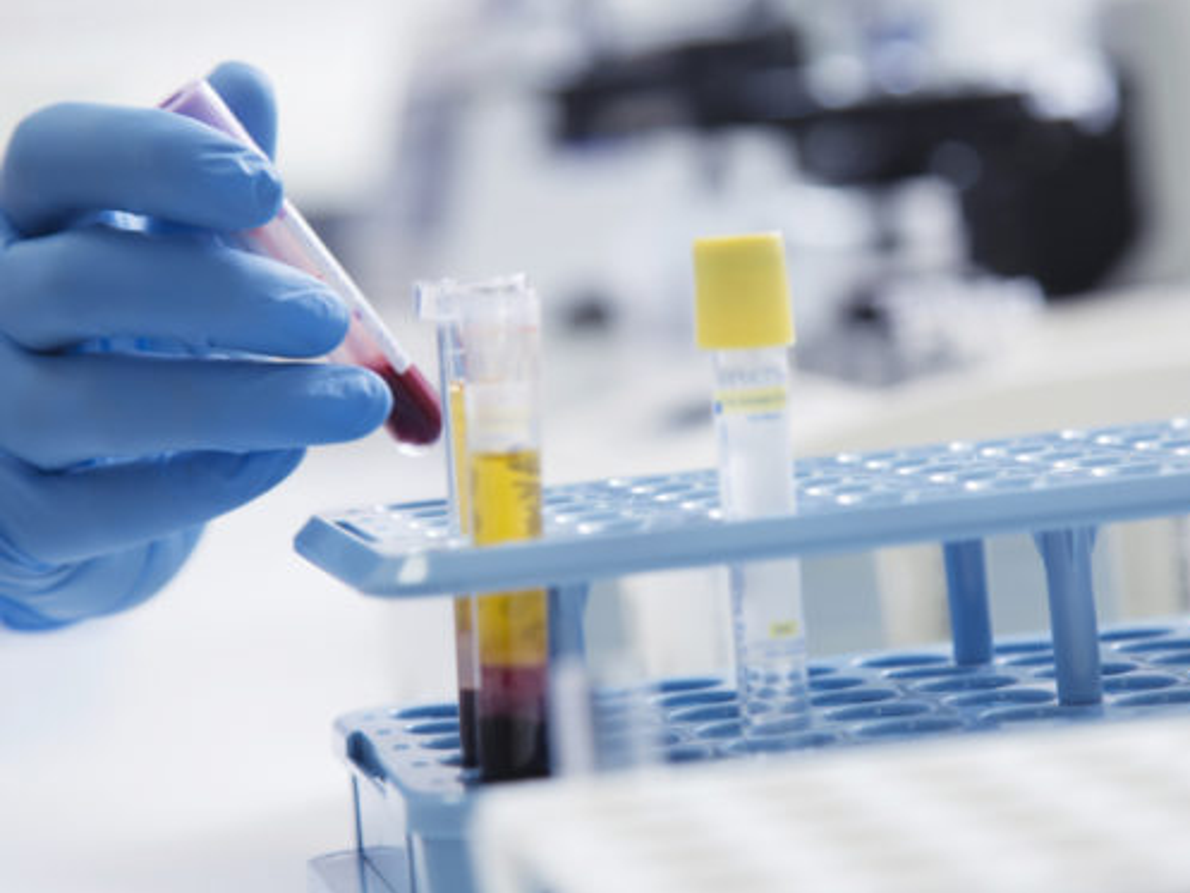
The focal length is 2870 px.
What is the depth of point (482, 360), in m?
0.525
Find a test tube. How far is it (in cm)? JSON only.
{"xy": [496, 515], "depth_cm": 51.0}
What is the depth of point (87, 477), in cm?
68.9
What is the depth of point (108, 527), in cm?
68.4
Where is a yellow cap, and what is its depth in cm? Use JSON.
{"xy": [741, 293], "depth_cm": 53.6}
